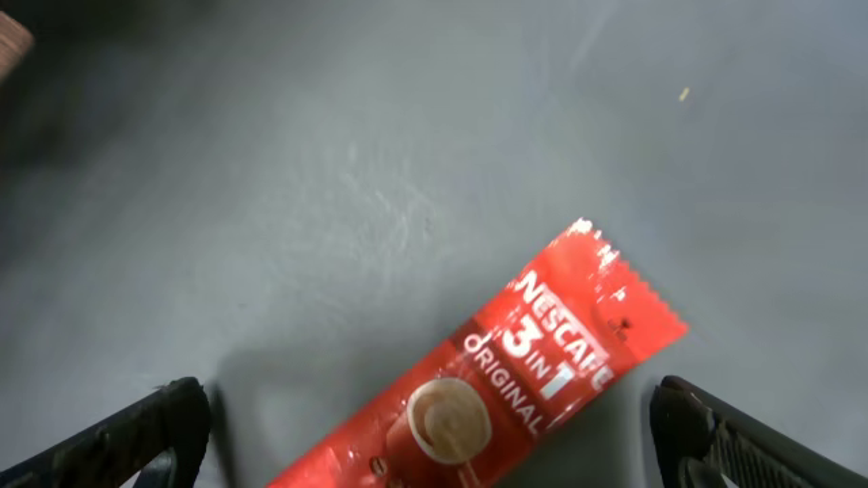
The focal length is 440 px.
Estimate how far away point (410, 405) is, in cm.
9.4
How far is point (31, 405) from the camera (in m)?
0.100
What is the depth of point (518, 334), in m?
0.096
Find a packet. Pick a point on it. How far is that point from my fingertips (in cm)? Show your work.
Where the fingertips would meet: at (430, 400), depth ≈ 9.5 cm
Packet: at (577, 323), depth ≈ 9.7 cm
Ahead = object depth - fingertip depth = 9.7 - 9.5 = 0.2 cm
Right of the fingertips ≈ 3.2 cm
Down from the fingertips ≈ -1.6 cm
Straight-line distance = √(ahead² + right² + down²) = √(0.2² + 3.2² + (-1.6)²) = 3.6 cm
